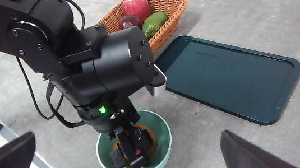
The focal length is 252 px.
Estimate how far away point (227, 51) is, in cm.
54.1
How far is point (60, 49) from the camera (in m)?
0.249
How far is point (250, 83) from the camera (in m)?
0.468
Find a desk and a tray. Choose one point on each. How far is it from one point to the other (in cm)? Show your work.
Desk: at (258, 5), depth ≈ 62.5 cm
Tray: at (230, 79), depth ≈ 48.8 cm
Difference across the image ≈ 21.9 cm
Depth difference = 62.5 - 48.8 = 13.7 cm
Total distance = √(difference across the image² + depth difference²) = √(21.9² + 13.7²) = 25.8 cm
